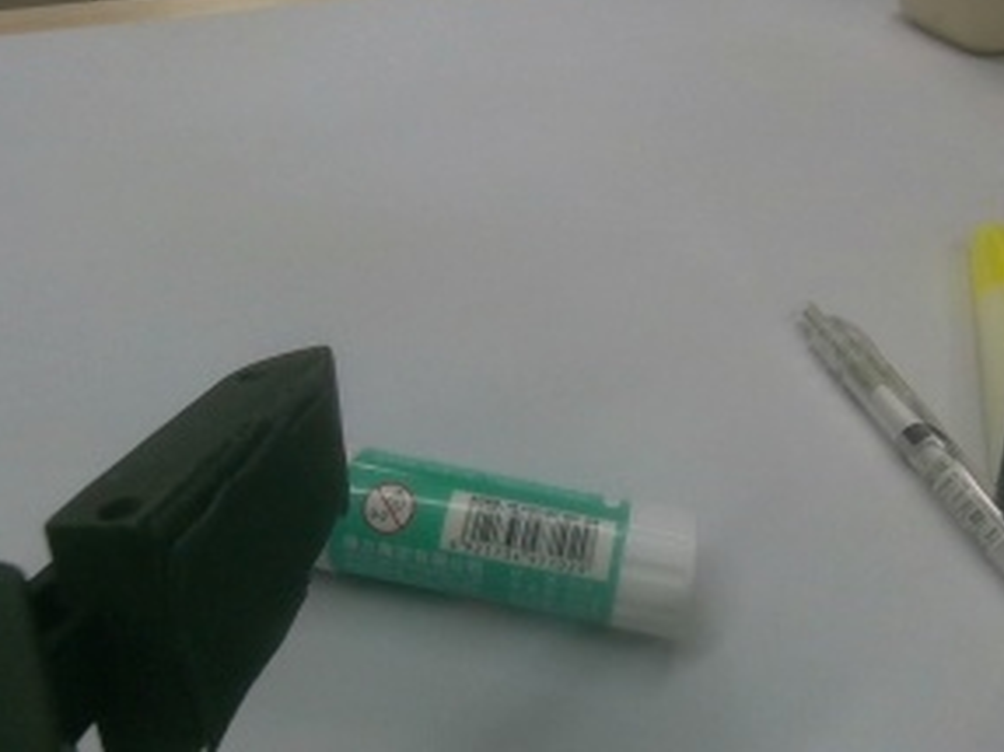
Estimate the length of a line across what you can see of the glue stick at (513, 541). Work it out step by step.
Physical size ≈ 2.4 cm
Edges: (501, 604), (526, 481)
Size in the image = √((526 - 501)² + (604 - 481)²) = 126 px
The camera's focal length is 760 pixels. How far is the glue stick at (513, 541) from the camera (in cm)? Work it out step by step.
Distance from the camera = focal length · physical size / size in the image = 760 · 2.4 / 126 = 14.5 cm
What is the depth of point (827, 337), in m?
0.225
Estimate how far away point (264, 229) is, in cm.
25.1
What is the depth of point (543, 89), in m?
0.343
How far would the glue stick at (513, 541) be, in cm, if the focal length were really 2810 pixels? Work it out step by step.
Distance from the camera = focal length · physical size / size in the image = 2810 · 2.4 / 126 = 53.5 cm
